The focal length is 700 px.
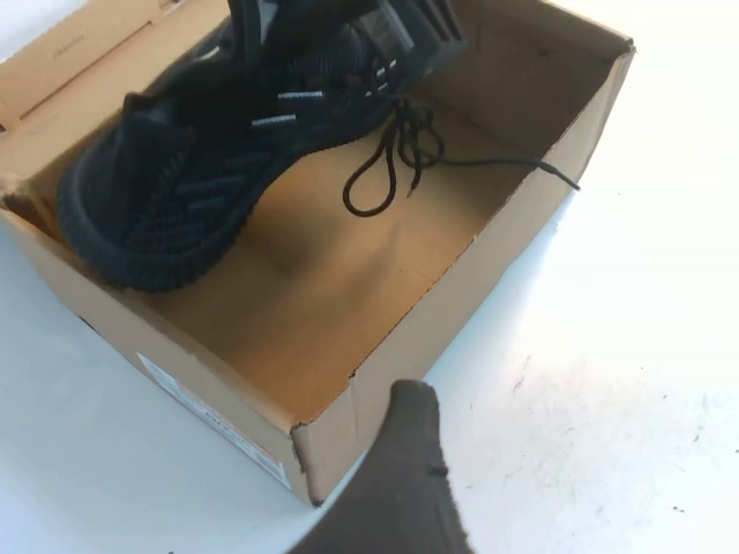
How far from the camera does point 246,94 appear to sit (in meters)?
0.336

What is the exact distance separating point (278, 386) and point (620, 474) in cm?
21.3

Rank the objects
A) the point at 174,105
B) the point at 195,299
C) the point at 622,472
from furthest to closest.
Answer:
the point at 195,299 > the point at 622,472 > the point at 174,105

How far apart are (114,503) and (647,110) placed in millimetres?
486

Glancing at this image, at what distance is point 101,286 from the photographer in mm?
344

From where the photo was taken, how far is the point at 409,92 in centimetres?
58.2

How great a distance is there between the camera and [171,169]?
323mm

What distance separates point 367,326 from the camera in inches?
18.37

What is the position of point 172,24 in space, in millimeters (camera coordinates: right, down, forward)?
(-149, -207, 546)

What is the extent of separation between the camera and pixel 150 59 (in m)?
0.477

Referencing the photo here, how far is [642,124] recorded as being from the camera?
56.1 centimetres

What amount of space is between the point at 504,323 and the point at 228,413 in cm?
20.2

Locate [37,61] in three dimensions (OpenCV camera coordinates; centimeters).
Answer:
(-25.4, -17.9, 54.7)

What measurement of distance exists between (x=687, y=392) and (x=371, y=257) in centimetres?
22.2

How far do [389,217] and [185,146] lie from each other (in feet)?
0.720

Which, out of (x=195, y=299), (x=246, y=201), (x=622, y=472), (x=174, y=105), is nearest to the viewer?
(x=174, y=105)

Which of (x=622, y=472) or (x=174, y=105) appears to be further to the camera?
(x=622, y=472)

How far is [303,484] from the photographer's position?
0.368 m

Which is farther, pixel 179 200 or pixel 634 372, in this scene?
pixel 634 372

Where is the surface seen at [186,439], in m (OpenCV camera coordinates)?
(-0.110, 0.090, 0.432)

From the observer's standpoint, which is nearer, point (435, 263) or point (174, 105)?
point (174, 105)

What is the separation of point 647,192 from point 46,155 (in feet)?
1.341

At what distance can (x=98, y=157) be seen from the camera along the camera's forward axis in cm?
33.1
